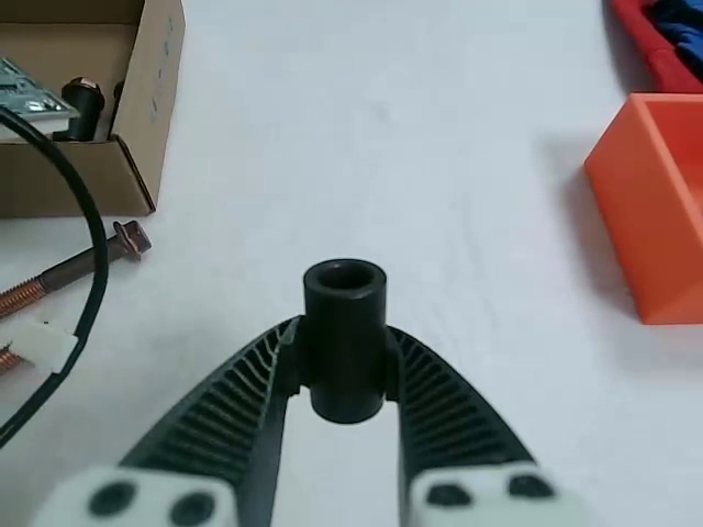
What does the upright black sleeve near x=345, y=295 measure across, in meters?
0.022 meters.
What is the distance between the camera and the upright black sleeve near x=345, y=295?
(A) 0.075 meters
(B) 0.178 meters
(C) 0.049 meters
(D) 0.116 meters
D
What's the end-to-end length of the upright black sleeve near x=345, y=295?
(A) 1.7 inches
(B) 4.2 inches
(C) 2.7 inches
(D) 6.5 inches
A
